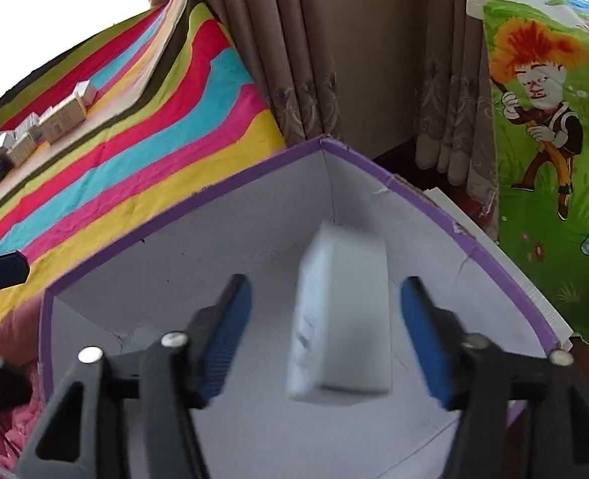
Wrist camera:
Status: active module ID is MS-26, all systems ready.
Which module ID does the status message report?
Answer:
MS-26
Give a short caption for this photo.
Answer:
Gripper and white box over a bin
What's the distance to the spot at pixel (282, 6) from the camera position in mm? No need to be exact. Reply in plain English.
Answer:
It's 459mm away.
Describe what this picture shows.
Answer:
A gripper with two dark fingers is held over an open grey bin with purple edges, with a blurry white box between the fingers and a brightly striped cloth beside the bin.
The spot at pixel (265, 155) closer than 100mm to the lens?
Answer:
no
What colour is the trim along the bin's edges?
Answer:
Purple
